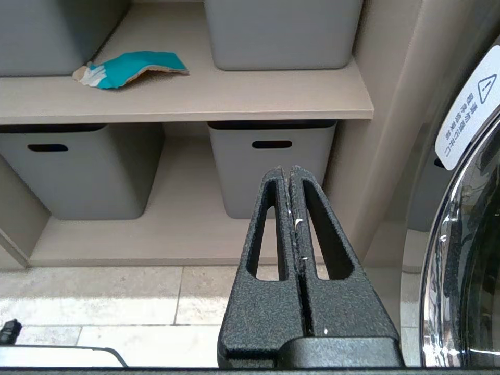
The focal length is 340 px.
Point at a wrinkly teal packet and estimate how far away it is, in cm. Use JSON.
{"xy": [111, 74], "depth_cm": 54.6}
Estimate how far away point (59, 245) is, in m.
0.82
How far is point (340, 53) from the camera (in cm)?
54.3
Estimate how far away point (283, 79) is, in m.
0.55
